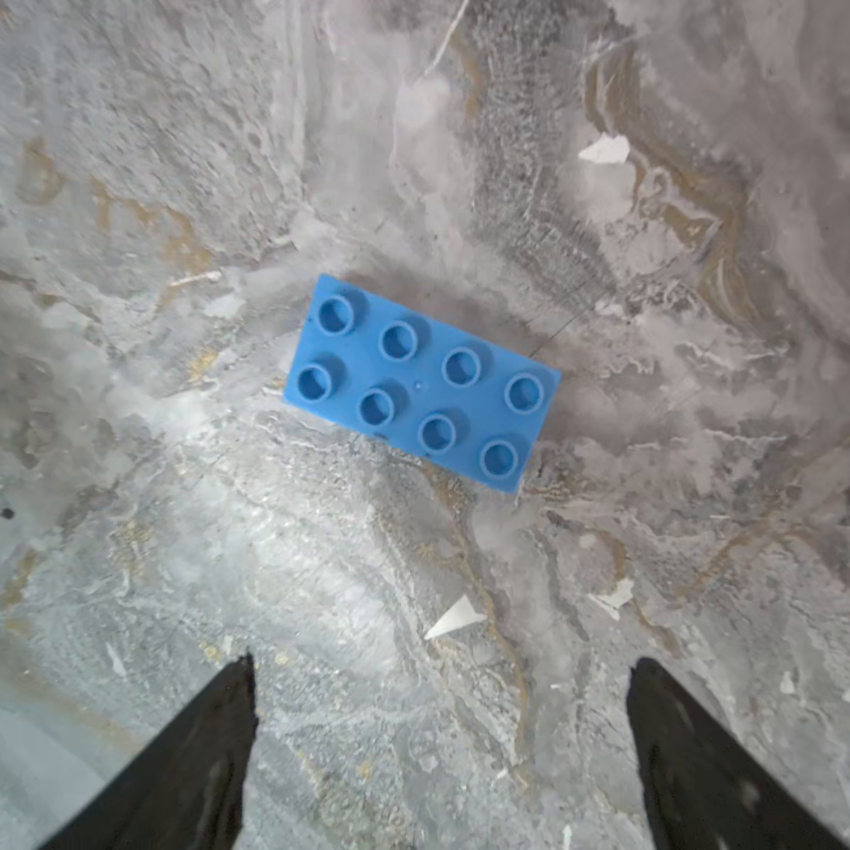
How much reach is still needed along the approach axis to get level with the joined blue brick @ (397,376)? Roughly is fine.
~0.05 m

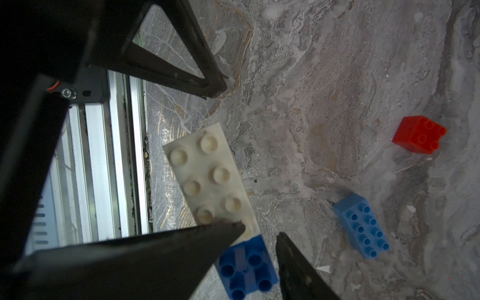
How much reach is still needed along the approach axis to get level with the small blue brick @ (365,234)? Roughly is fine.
~0.07 m

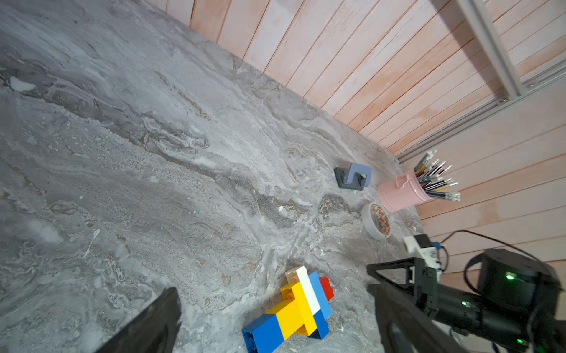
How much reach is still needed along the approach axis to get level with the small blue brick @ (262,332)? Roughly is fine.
~0.08 m

